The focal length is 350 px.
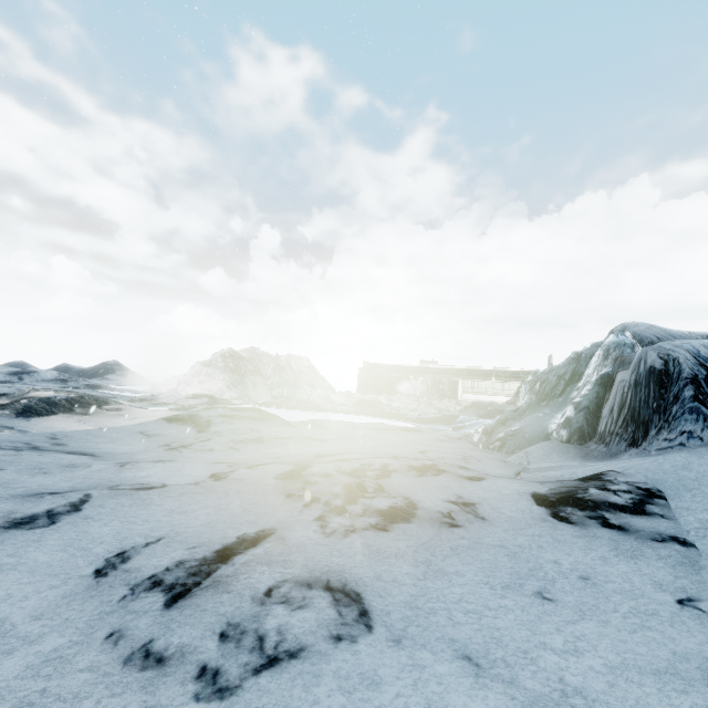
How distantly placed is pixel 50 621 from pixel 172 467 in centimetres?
431

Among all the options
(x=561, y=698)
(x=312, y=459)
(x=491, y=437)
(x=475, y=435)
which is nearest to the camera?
(x=561, y=698)

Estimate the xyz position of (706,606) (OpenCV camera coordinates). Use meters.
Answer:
(2.90, 2.08, 2.92)

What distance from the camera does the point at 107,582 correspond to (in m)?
2.95

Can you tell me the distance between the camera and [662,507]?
482 cm

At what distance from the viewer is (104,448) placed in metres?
8.68

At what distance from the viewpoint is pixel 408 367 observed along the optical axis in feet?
166

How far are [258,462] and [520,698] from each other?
615 cm

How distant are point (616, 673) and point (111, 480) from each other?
20.9 ft

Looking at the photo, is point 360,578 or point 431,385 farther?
point 431,385

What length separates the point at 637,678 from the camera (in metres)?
2.20

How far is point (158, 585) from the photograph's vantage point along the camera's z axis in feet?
9.41

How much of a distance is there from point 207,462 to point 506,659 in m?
6.29

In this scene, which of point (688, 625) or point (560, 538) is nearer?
point (688, 625)

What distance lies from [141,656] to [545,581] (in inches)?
130

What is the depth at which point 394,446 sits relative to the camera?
11.5 metres

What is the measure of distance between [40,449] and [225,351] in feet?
97.1

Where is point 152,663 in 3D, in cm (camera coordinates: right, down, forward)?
(-120, 184, 211)

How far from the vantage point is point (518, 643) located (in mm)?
2475

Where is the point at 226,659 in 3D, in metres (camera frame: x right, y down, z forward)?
(-0.77, 1.84, 2.13)

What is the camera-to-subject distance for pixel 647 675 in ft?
7.30

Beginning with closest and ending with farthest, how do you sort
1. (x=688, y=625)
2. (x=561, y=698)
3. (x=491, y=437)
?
(x=561, y=698), (x=688, y=625), (x=491, y=437)

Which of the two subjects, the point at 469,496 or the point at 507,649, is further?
the point at 469,496
